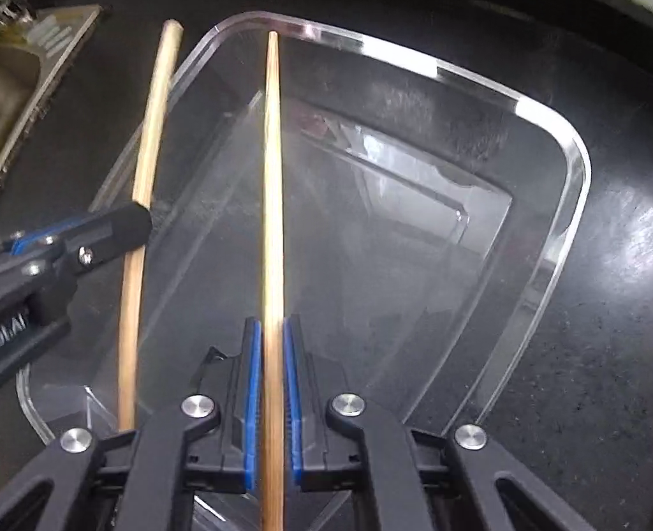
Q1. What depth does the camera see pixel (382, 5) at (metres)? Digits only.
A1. 0.220

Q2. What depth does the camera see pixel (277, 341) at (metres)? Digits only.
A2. 0.123

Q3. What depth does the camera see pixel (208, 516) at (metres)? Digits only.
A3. 0.180

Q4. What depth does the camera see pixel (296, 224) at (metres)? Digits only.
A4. 0.203

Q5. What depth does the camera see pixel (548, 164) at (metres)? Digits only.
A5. 0.149

